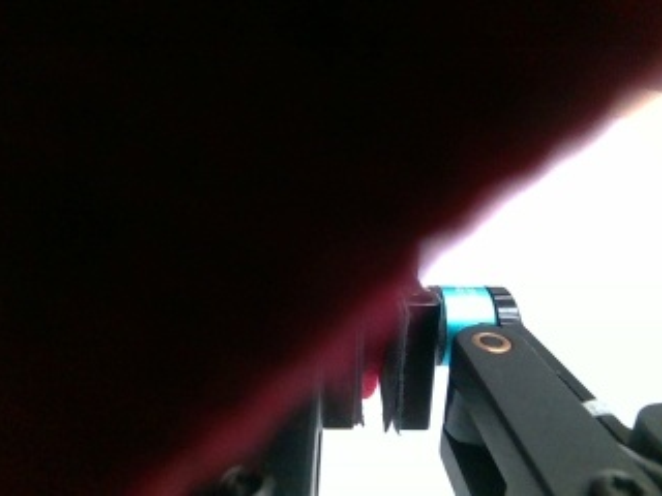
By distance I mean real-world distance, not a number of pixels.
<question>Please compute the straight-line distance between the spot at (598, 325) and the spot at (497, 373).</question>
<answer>26.3 centimetres.</answer>
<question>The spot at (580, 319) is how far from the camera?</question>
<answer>28.7 centimetres.</answer>
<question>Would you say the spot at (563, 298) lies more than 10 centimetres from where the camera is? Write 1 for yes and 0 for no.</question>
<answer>1</answer>
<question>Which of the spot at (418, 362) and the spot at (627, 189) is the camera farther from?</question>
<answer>The spot at (627, 189).</answer>
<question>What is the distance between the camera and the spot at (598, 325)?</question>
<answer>28.2 centimetres.</answer>
